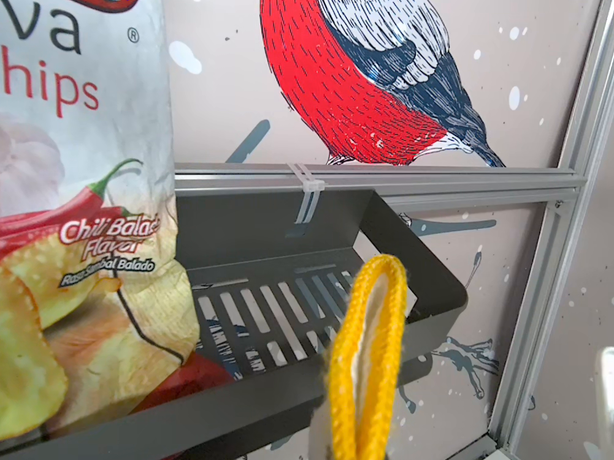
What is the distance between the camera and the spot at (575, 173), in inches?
21.0 in

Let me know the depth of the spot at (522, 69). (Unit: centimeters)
47.5 cm

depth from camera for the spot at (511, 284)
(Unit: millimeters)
639 mm

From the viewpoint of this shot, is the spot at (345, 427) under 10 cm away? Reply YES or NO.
YES

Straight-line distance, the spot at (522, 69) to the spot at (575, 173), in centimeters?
16.5 cm

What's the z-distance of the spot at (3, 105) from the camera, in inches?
5.5 in

